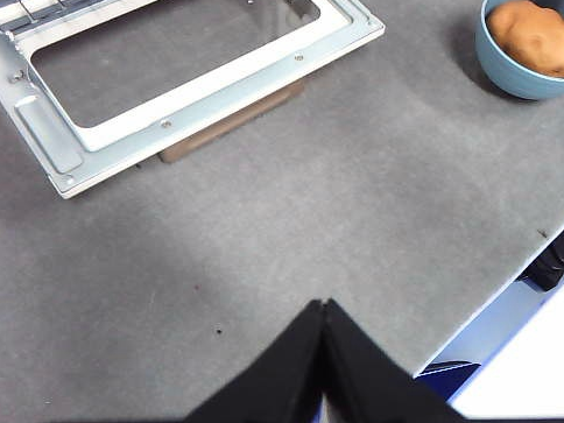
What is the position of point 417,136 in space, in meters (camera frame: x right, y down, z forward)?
(0.119, -0.066, 0.457)

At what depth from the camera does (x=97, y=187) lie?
41.6cm

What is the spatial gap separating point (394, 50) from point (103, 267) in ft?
1.058

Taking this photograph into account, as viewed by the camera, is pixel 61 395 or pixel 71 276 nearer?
pixel 61 395

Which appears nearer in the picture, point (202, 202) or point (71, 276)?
point (71, 276)

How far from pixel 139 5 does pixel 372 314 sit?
12.24 inches

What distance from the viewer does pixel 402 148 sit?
0.451m

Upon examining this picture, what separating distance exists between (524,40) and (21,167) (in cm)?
42.1

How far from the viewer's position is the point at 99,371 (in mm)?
358

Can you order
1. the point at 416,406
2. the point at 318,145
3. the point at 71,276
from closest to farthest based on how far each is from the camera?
the point at 416,406 → the point at 71,276 → the point at 318,145

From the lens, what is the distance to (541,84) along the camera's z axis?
0.433m

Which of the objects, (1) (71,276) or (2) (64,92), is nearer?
(1) (71,276)

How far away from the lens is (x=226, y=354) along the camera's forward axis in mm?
367

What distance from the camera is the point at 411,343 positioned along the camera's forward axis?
37.7cm

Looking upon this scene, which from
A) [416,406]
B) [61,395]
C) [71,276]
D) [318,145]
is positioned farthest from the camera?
[318,145]

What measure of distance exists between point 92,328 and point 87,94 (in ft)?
0.642

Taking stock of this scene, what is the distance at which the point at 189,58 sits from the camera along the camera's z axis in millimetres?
476

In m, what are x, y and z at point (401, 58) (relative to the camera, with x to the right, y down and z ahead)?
(0.113, -0.145, 0.495)

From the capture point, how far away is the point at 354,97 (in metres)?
0.471

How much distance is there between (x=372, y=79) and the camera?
48.1 centimetres

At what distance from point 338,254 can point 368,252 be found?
2.4 cm

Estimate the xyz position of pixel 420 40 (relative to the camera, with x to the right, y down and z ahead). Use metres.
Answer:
(0.134, -0.167, 0.507)

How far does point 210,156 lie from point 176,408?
7.54 inches
